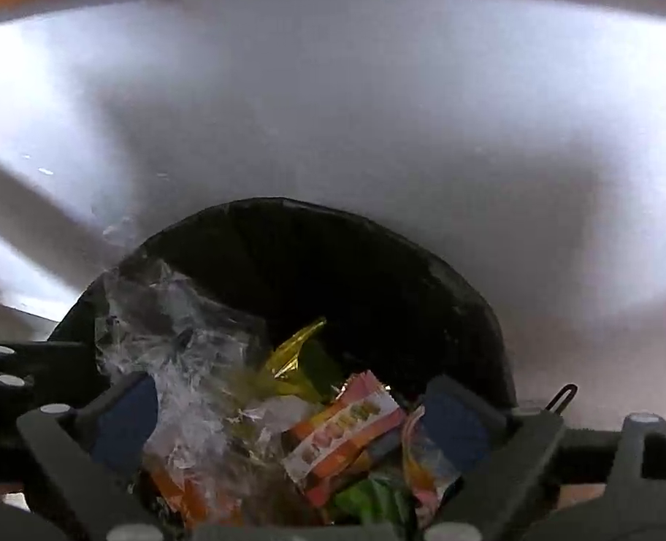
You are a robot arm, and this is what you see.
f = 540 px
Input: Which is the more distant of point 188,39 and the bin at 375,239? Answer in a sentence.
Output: Of point 188,39 and the bin at 375,239, the more remote from the camera is the bin at 375,239.
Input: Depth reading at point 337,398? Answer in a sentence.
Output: The depth of point 337,398 is 35.2 centimeters.
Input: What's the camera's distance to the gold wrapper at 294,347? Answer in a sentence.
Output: The distance between the lens and the gold wrapper at 294,347 is 36.4 centimeters.
